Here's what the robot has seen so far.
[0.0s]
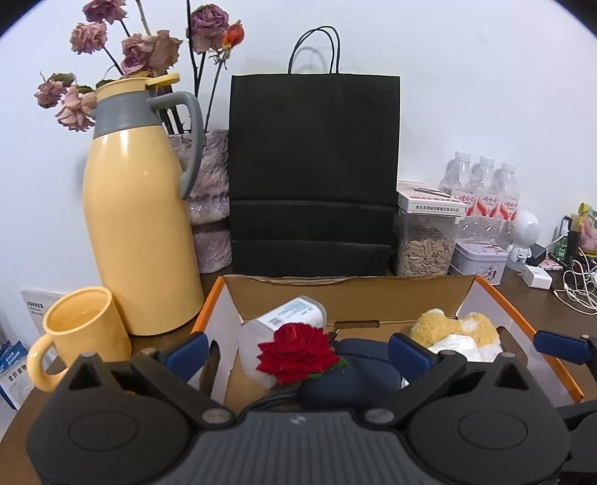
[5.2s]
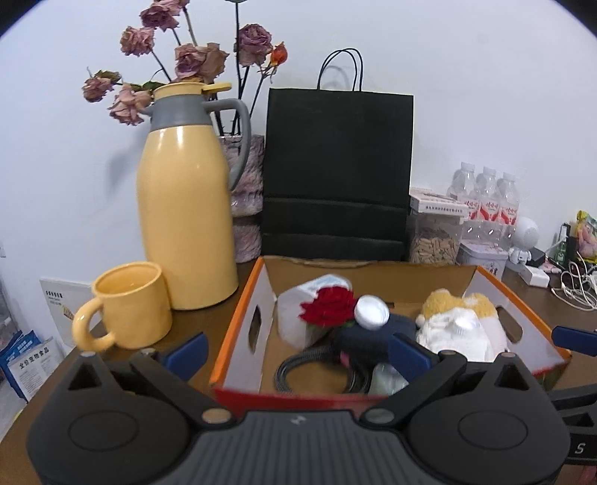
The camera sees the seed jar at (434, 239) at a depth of 46.6 cm.
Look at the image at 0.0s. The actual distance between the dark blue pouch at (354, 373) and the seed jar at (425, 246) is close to 30.7 cm.
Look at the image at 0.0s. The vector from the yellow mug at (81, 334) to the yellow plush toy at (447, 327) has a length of 37.4 cm.
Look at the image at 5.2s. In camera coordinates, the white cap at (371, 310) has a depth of 22.6 cm.
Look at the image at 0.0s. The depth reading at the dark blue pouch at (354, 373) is 18.7 cm.
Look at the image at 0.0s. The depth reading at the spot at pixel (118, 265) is 26.9 cm.
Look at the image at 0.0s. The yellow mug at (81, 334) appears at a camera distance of 20.6 cm.
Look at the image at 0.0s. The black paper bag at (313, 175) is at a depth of 39.2 cm.
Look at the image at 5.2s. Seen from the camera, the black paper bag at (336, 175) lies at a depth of 45.1 cm.
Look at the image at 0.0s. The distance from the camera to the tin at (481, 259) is 40.7 cm.
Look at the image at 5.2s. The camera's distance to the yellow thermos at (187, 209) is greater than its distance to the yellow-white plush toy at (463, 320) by 7.9 cm.
